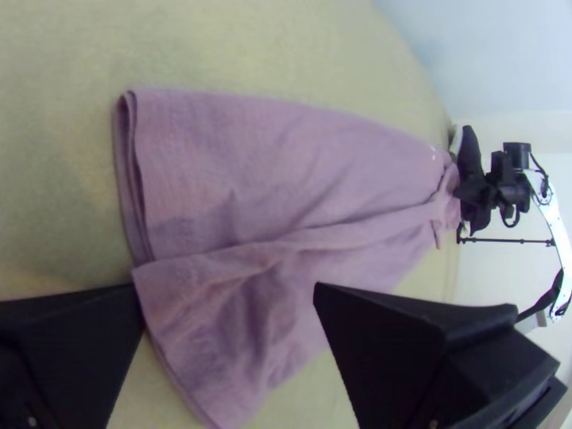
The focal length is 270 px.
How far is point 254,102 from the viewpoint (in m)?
0.135

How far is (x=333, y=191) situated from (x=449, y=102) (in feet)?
3.224

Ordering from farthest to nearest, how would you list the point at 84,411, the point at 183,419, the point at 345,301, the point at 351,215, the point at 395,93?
the point at 395,93
the point at 351,215
the point at 183,419
the point at 345,301
the point at 84,411

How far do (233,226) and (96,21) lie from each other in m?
0.116

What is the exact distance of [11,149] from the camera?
0.057 metres

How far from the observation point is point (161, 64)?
0.099m

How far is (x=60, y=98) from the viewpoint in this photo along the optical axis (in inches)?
2.72

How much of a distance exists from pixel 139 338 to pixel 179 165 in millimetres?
71

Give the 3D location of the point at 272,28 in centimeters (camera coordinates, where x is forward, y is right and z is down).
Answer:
(14.9, -0.3, -12.1)

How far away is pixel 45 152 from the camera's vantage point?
6.7 centimetres

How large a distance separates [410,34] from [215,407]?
2.322ft

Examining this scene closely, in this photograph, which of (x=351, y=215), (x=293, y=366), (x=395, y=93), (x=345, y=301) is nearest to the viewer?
(x=345, y=301)

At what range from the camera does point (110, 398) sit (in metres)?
0.056

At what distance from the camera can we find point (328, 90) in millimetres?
190

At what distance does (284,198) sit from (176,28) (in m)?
0.106

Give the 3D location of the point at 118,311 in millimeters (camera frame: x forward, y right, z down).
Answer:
(68, -50, 30)

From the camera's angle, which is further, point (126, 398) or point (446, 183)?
point (446, 183)

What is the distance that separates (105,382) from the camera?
2.16 inches

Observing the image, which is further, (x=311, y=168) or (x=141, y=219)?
(x=311, y=168)

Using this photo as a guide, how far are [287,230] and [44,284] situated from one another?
0.117 meters

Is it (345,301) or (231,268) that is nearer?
(345,301)

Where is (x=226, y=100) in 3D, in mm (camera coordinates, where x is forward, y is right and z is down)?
(121, -27, -55)

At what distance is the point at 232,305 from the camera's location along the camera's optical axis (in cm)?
11.5
